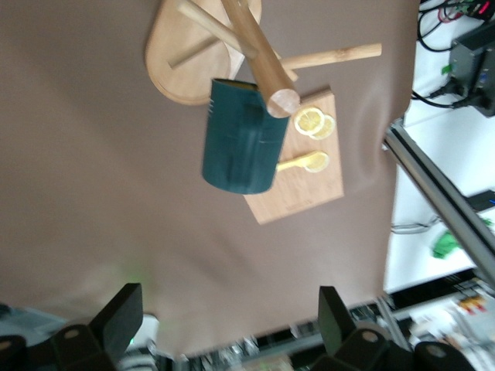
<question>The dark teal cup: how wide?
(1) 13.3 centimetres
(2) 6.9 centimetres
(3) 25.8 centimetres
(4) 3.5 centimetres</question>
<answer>2</answer>
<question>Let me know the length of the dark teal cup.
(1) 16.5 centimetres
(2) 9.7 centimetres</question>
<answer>2</answer>
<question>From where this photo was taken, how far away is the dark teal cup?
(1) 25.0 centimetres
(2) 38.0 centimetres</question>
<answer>1</answer>
